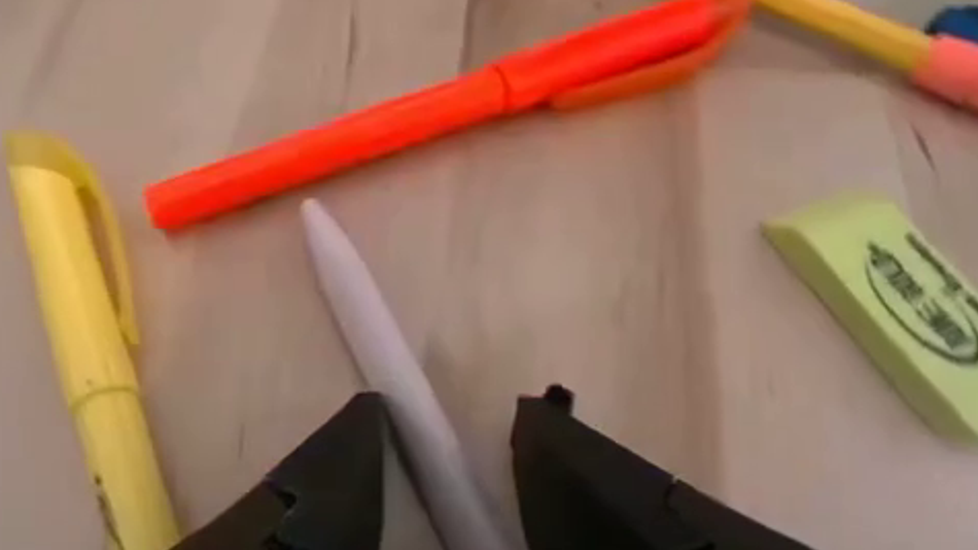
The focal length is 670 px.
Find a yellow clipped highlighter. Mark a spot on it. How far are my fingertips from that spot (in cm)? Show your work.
Where the fingertips would meet: at (461, 419), depth ≈ 10.9 cm
Yellow clipped highlighter: at (93, 345), depth ≈ 10.9 cm
Ahead = object depth − fingertip depth = 10.9 − 10.9 = 0.0 cm
Right of the fingertips ≈ -6.0 cm
Down from the fingertips ≈ -1.2 cm
Straight-line distance = √(ahead² + right² + down²) = √(0.0² + (-6.0)² + (-1.2)²) = 6.1 cm
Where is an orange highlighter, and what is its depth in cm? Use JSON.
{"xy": [439, 108], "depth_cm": 13.2}
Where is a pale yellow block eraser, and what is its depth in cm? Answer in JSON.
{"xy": [913, 312], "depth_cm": 11.3}
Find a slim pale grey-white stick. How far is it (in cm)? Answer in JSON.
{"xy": [408, 417], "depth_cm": 10.8}
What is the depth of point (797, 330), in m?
0.118
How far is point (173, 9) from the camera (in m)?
0.156
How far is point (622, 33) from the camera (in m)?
0.138
